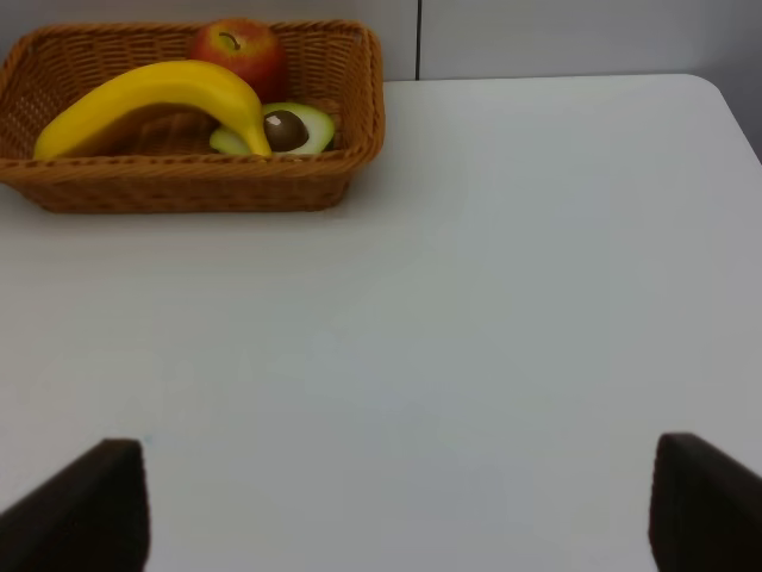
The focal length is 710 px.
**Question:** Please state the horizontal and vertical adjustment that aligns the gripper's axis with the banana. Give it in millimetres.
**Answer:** 154 left / 13 up

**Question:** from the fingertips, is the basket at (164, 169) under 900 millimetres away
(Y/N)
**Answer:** Y.

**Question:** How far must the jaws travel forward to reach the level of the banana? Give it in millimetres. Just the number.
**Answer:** 410

